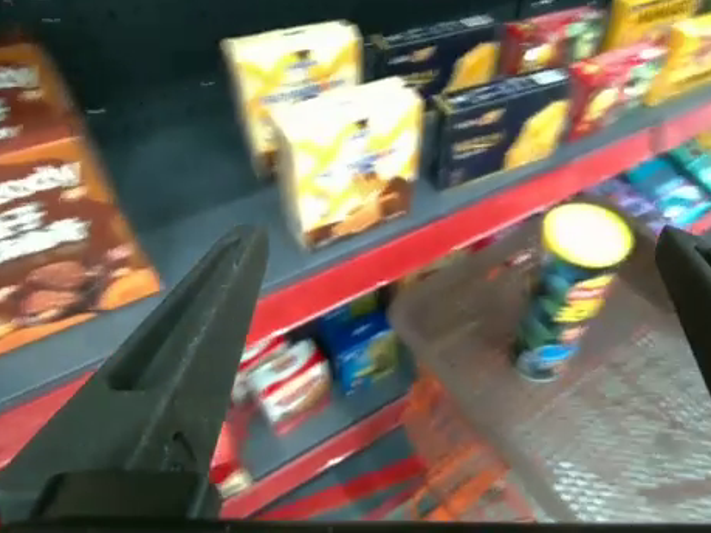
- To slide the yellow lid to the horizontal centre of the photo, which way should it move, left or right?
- left
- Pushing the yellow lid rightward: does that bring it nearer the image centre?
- no
